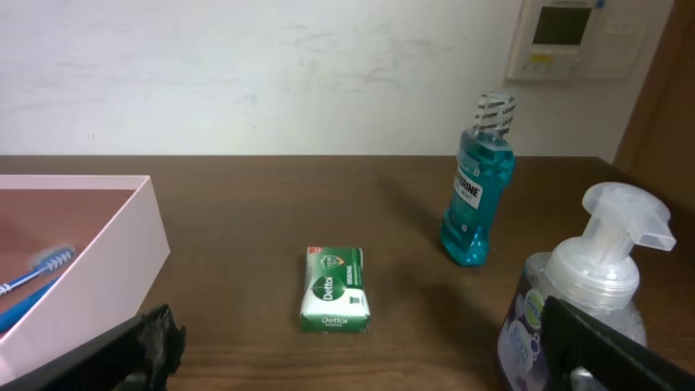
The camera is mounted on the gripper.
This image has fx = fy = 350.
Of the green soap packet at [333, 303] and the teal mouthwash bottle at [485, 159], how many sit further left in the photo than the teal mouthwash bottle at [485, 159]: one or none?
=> One.
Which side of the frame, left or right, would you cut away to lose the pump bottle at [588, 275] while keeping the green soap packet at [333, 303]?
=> Right.
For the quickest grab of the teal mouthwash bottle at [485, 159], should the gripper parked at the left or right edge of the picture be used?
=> Right.
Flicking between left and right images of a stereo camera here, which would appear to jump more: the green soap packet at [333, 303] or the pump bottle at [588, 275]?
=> The pump bottle.
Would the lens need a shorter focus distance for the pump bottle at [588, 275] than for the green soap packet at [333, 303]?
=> Yes.
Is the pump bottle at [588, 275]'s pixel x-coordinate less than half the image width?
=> No.
